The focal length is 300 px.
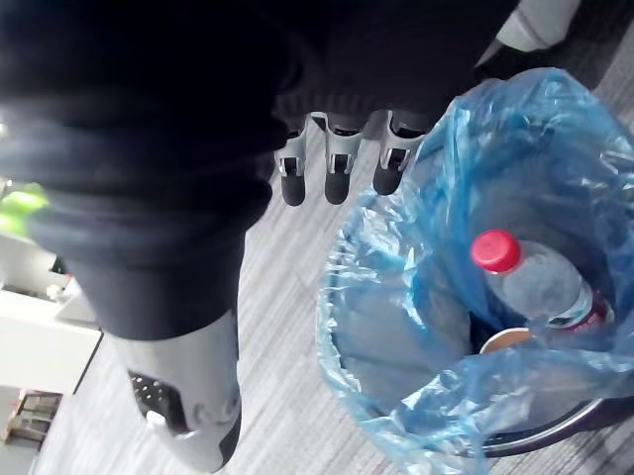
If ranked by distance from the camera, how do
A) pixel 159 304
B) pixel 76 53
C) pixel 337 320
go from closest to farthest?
pixel 76 53 → pixel 159 304 → pixel 337 320

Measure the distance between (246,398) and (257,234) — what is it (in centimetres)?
68.4

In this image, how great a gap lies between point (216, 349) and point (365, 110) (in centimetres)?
6.4

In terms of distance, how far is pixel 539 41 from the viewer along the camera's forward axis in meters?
0.325

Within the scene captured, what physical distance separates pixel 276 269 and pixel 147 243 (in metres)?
0.966

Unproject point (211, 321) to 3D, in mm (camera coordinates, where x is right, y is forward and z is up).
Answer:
(-20, 61, -15)

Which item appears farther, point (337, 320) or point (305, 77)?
point (337, 320)

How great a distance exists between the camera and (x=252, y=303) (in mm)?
1038

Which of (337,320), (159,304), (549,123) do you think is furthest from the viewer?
(337,320)

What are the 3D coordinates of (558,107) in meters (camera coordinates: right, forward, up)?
(0.170, 0.203, 0.094)

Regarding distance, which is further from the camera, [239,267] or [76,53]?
[239,267]

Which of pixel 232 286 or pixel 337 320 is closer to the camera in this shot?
pixel 232 286

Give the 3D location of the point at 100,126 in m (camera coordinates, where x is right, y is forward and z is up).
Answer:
(-0.027, 0.039, 0.015)

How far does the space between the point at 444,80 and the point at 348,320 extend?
23.5 centimetres

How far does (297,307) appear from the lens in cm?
81.8

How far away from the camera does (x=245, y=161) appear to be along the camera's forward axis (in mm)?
52

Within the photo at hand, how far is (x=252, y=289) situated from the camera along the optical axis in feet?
3.579

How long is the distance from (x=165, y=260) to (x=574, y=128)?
0.265 m

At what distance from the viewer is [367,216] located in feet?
0.950

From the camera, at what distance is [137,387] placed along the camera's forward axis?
6.4 centimetres

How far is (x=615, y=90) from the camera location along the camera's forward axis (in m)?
0.413

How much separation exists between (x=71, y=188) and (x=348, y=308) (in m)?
0.257

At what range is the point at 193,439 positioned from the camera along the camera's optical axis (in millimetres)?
70
